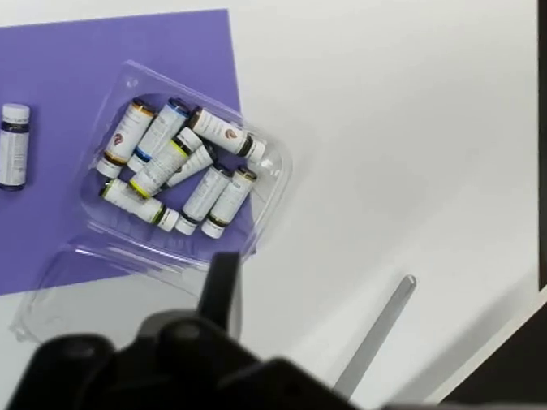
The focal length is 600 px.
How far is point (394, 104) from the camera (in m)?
0.641
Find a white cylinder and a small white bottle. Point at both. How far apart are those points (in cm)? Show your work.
White cylinder: pixel (150, 177), depth ≈ 56.5 cm
Small white bottle: pixel (237, 192), depth ≈ 59.4 cm
Gap in the image plane ≈ 8.1 cm
Depth gap = 59.4 - 56.5 = 2.9 cm
Total distance = √(gap in the image plane² + depth gap²) = √(8.1² + 2.9²) = 8.6 cm
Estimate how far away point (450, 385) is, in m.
0.787
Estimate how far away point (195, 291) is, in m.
0.654
